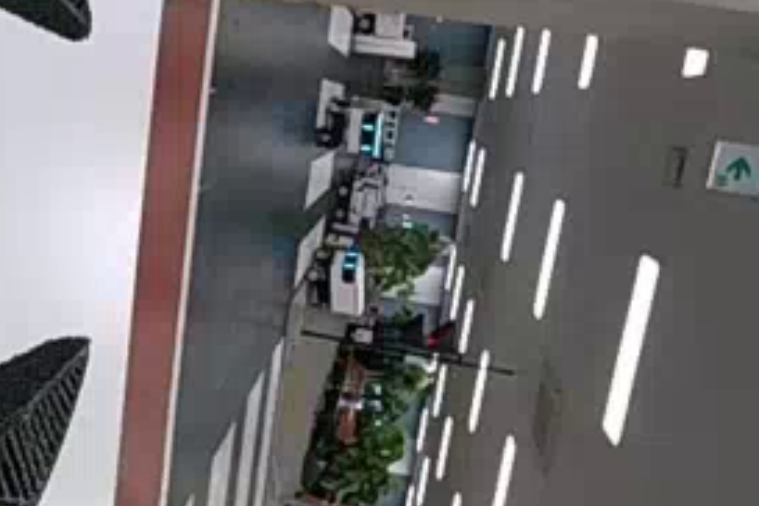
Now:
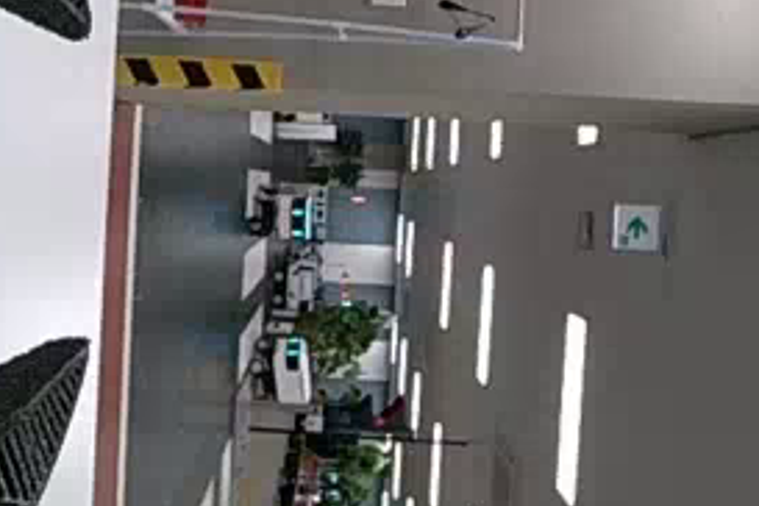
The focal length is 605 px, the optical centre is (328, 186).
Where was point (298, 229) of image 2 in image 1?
[367, 144]
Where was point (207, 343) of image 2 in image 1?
[265, 244]
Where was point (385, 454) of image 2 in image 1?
[429, 374]
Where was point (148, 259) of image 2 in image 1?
[216, 154]
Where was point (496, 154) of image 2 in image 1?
[584, 83]
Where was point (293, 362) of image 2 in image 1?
[349, 275]
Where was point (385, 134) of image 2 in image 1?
[464, 57]
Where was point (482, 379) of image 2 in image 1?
[537, 313]
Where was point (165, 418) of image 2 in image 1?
[222, 309]
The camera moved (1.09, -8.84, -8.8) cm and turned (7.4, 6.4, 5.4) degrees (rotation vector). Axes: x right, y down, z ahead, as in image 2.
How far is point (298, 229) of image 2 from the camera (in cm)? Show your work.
Same point in image 1: (367, 144)
Lens distortion: small
With the camera's turn undone = (367, 144) rotated by (-7.4, -6.4, -5.4) degrees = (299, 222)
Shift in y = 222 - 229 = -7 px, too small to triangulate
Depth by eye ≈ 717.7 cm
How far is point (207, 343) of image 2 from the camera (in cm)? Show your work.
Same point in image 1: (265, 244)
Lens distortion: small
With the camera's turn undone = (265, 244) rotated by (-7.4, -6.4, -5.4) degrees = (203, 335)
Shift in y = 335 - 343 = -8 px, too small to triangulate
Depth by eye ≈ 503.0 cm
